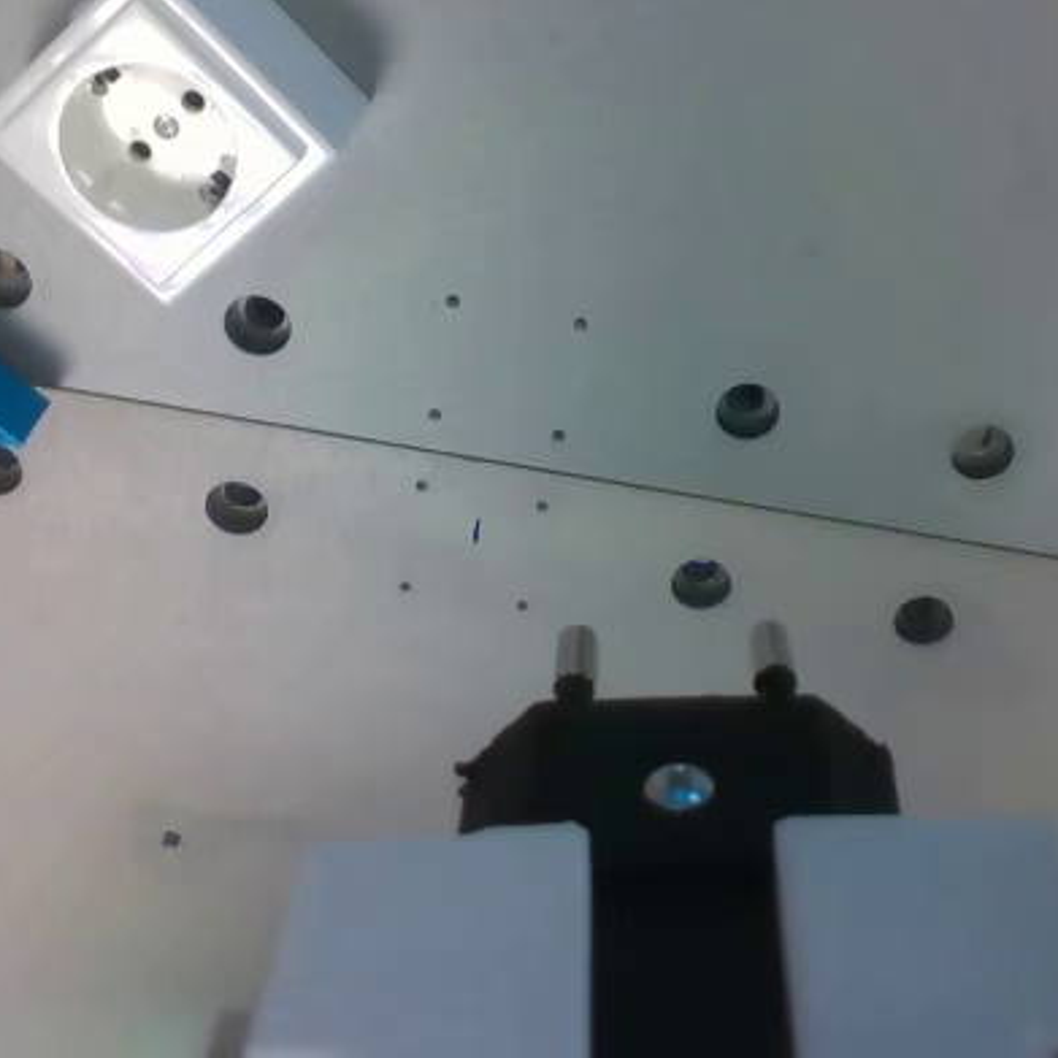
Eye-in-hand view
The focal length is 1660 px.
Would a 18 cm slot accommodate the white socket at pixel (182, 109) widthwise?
Yes.

